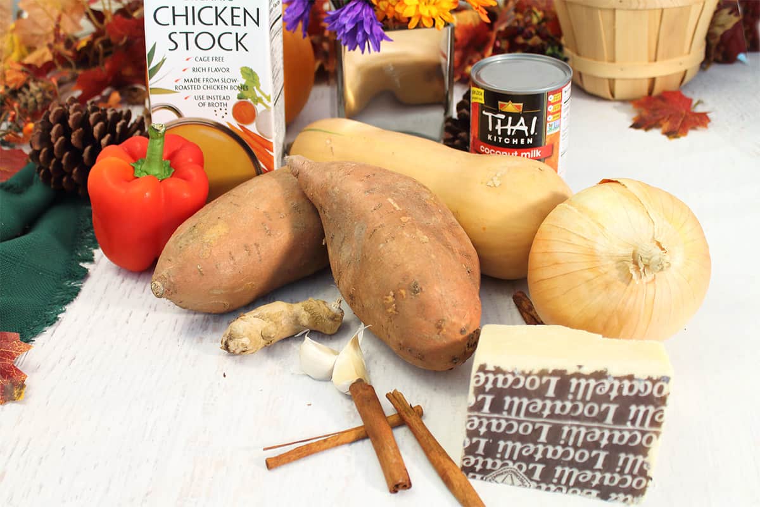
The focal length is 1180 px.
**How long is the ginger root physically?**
approx. 7.8 centimeters

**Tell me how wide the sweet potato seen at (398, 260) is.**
approx. 8.5 centimeters

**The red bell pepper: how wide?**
approx. 9.9 centimeters

